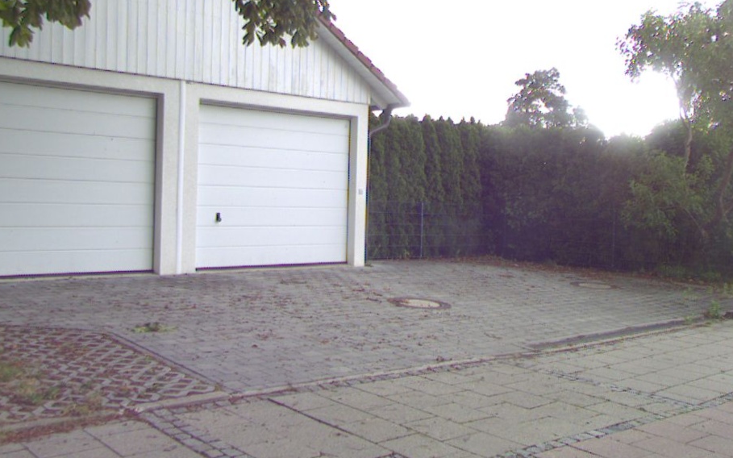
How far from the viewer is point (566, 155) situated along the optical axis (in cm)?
1573

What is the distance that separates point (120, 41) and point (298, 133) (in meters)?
3.10

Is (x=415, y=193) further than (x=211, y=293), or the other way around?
(x=415, y=193)

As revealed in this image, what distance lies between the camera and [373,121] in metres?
14.9

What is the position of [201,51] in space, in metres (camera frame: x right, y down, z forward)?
(-2.20, -2.29, 10.58)

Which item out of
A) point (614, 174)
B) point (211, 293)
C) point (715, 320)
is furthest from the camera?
point (614, 174)

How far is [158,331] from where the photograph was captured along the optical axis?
273 inches

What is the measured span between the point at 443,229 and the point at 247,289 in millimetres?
7024

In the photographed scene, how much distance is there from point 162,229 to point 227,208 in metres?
1.15

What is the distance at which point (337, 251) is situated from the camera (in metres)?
12.6

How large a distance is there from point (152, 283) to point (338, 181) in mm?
3919

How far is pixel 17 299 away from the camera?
797 cm

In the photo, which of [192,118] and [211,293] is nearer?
[211,293]

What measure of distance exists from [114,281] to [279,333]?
10.4ft

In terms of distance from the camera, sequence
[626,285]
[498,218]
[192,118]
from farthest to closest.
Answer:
[498,218], [626,285], [192,118]

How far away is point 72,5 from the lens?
18.1ft

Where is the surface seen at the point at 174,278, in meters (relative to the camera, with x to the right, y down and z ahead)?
(-2.40, 0.60, 9.94)

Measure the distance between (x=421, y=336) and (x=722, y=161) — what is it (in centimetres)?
977

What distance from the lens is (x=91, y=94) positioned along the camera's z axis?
980cm

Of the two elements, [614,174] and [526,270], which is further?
[614,174]

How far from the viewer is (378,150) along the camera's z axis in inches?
584

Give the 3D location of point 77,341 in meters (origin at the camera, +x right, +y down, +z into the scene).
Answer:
(-2.32, 0.86, 6.35)

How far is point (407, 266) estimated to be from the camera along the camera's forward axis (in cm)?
1286
